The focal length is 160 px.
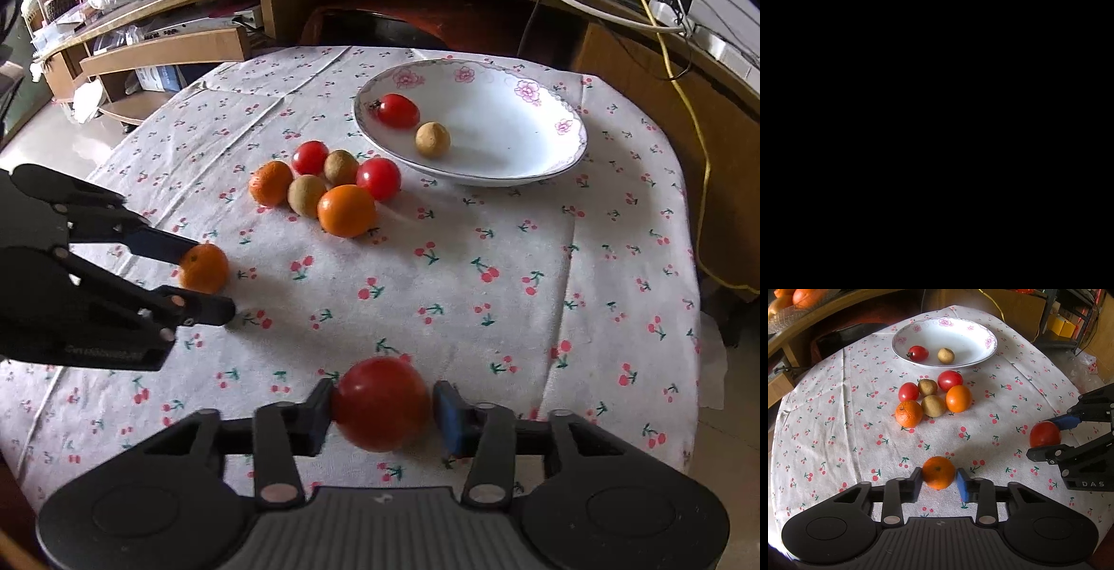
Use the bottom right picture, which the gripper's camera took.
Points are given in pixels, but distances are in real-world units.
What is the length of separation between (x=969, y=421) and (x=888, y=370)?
16.0 centimetres

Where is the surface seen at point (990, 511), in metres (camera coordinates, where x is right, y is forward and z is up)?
(0.023, 0.067, -0.036)

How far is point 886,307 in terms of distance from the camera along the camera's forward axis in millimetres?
320

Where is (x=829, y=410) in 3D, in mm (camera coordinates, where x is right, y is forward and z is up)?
(-171, 206, 37)

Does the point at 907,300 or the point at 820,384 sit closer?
the point at 820,384

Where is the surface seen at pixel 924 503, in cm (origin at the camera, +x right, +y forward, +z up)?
(-1.6, 15.1, -6.9)

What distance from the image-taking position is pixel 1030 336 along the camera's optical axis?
19.09 inches

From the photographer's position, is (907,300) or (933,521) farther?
(907,300)

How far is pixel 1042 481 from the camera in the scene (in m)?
0.157

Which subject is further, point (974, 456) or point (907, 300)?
point (907, 300)

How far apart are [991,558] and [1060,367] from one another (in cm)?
97.3

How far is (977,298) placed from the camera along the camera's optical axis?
0.311 m

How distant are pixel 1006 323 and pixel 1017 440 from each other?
17.78 inches

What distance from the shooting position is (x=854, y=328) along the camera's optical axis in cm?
31.3

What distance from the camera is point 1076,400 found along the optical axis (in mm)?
211

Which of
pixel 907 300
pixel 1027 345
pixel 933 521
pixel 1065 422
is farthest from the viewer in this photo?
pixel 907 300

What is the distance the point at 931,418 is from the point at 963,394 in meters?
0.049

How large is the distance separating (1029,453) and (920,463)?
0.393 feet

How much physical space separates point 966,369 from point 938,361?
0.046m

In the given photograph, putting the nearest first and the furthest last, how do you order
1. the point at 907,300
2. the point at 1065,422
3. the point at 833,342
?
the point at 1065,422, the point at 833,342, the point at 907,300

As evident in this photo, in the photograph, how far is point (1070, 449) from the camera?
10.6 cm

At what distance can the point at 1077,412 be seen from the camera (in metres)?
0.131

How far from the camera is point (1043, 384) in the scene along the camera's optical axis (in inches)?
8.94
